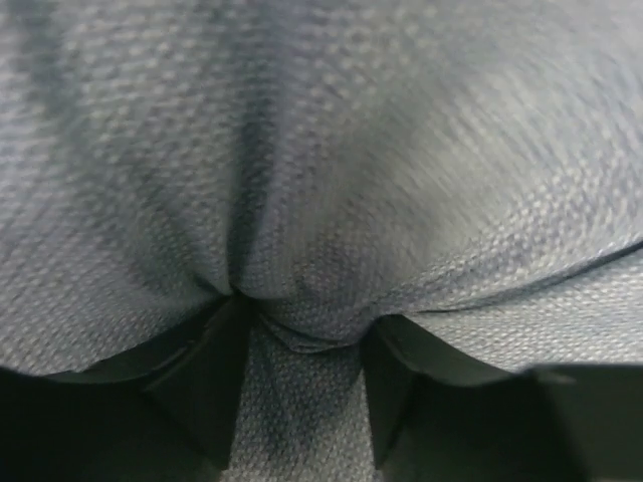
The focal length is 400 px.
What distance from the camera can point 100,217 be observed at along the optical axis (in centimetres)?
8.3

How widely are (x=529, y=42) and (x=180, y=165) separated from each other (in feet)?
0.238

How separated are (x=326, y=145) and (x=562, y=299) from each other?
8.3 centimetres

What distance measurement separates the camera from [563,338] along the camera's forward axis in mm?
117

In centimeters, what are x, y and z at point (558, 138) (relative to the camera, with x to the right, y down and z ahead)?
(5.2, -2.3, 8.5)

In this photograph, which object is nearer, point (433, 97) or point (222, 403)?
point (433, 97)

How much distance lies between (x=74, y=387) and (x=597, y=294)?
12.5 cm

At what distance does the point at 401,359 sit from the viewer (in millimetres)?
77

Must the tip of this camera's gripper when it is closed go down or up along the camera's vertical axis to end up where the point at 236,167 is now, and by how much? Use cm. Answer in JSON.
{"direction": "up", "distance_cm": 3.4}

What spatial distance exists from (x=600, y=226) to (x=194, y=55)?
0.312ft

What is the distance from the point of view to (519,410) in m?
0.036

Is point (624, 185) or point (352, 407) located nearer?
point (624, 185)

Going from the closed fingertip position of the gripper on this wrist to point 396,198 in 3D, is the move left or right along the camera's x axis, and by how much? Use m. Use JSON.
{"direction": "right", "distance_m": 0.023}

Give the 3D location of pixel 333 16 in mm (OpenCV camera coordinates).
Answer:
(2, -40, 68)

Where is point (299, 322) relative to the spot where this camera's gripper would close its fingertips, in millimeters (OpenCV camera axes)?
(-1, 5, -34)

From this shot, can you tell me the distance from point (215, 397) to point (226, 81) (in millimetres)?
74

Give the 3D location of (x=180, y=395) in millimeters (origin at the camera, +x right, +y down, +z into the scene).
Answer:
(-27, 29, 75)

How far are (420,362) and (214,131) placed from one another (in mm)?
61

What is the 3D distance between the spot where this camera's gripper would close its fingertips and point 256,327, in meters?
0.032

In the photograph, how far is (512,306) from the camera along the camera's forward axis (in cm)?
11.4

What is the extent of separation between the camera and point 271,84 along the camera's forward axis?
75 millimetres

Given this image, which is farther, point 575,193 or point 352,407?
point 352,407

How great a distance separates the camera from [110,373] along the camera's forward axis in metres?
0.066

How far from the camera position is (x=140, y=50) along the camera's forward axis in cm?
6.8

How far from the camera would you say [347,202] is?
0.303 feet
